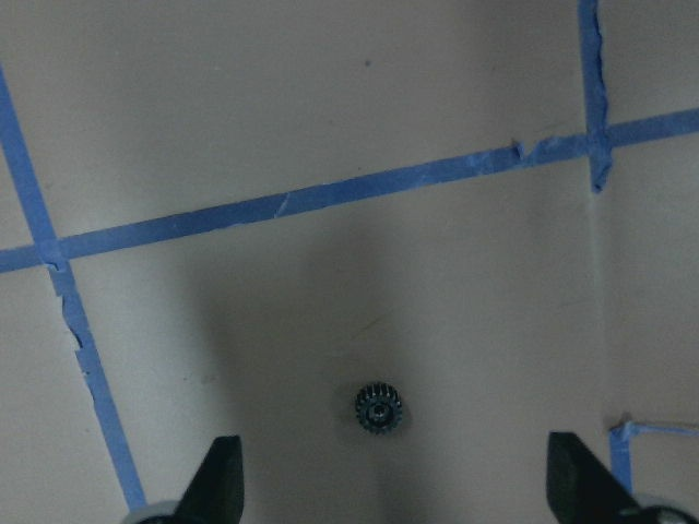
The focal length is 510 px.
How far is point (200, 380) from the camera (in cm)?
23.9
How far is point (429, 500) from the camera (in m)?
0.257
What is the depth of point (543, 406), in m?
0.247
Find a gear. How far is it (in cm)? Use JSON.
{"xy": [379, 407], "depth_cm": 24.0}
